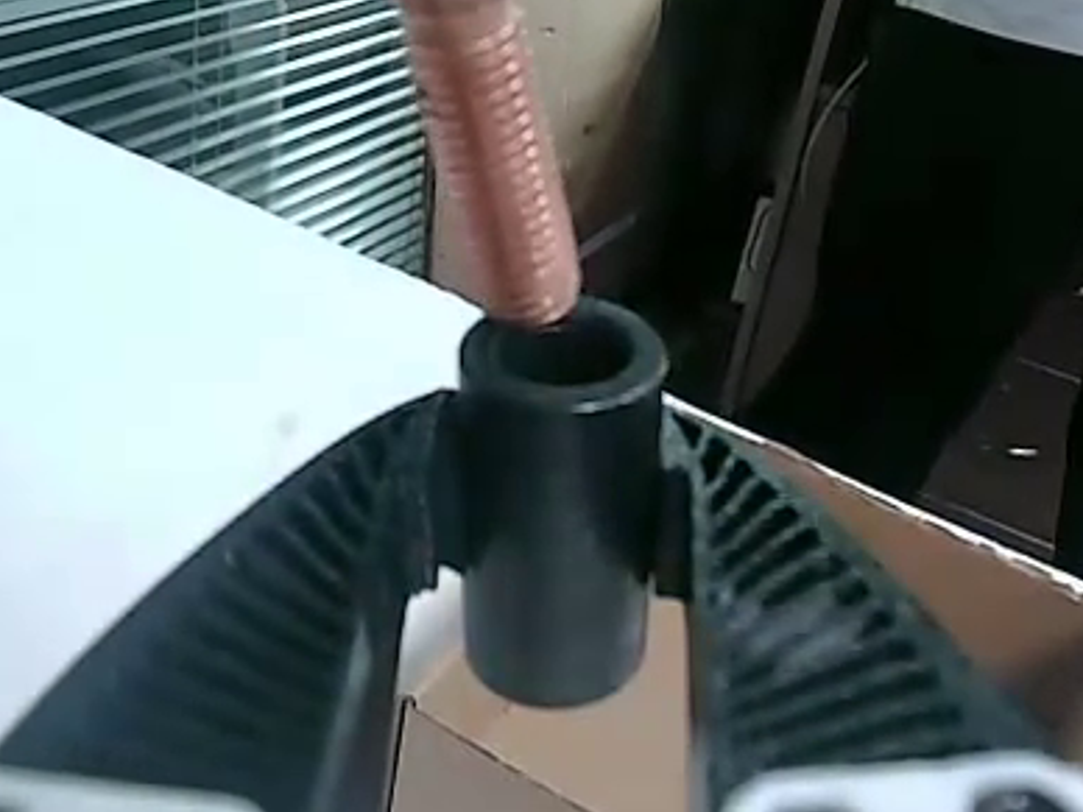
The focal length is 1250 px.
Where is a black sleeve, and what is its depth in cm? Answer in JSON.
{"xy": [565, 514], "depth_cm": 12.2}
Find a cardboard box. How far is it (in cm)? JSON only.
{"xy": [1014, 612], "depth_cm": 37.5}
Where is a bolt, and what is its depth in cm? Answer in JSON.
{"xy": [484, 82], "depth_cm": 10.0}
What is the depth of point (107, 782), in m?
0.08
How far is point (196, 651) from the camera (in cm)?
9.2
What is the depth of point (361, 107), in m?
1.10
